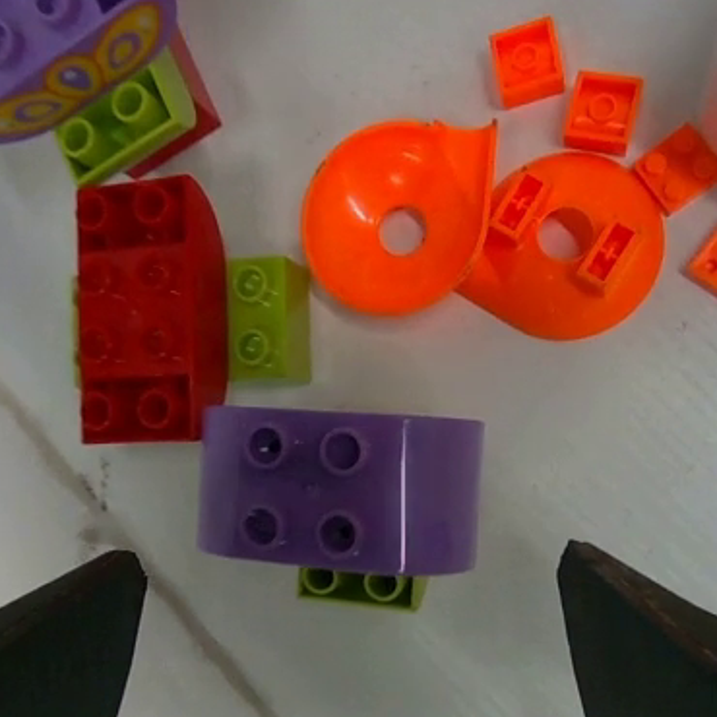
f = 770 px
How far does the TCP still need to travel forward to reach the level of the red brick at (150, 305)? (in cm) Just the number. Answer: 6.6
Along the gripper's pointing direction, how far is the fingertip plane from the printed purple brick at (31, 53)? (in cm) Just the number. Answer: 9.6
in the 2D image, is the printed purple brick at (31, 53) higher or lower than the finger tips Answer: Higher.
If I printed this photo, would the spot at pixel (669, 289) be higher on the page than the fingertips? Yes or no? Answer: Yes.
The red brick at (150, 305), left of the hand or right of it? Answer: left
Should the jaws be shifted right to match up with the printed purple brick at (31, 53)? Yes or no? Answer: No.
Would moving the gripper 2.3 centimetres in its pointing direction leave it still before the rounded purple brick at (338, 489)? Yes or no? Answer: No.
